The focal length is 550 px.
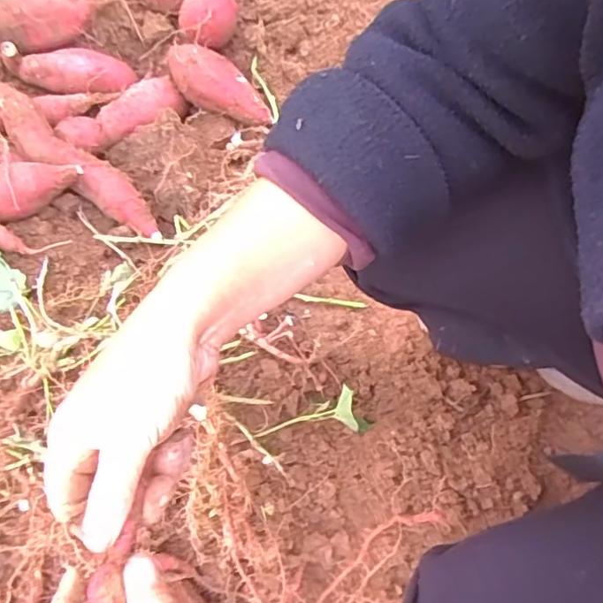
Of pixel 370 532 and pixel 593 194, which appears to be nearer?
pixel 593 194

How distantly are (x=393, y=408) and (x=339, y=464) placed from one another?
9.5cm

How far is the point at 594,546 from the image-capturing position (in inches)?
11.53

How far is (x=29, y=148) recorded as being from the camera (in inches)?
27.72

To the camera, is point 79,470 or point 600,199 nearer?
point 600,199

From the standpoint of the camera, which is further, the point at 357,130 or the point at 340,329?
the point at 340,329

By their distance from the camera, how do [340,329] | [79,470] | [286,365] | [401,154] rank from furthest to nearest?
1. [340,329]
2. [286,365]
3. [401,154]
4. [79,470]

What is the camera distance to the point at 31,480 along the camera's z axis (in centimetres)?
56.1

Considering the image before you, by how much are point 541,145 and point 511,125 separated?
0.026 metres

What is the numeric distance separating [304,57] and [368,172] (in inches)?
22.98

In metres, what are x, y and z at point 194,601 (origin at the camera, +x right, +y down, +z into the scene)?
(-0.112, 0.312, 0.567)

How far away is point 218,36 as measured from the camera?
2.586ft

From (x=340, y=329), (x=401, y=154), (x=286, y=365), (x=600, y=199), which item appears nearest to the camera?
(x=600, y=199)

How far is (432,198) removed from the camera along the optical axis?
1.047ft

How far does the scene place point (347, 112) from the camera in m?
0.303

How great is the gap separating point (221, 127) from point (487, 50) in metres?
0.577

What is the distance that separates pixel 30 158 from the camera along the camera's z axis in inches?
28.02

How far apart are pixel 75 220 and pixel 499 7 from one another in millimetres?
601

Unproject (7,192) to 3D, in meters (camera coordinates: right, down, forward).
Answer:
(-0.355, -0.131, 0.660)

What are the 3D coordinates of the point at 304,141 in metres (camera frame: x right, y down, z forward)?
(0.001, -0.087, 0.305)

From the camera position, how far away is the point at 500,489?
609 mm

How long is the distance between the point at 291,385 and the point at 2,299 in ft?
1.188

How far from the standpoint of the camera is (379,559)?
23.80 inches
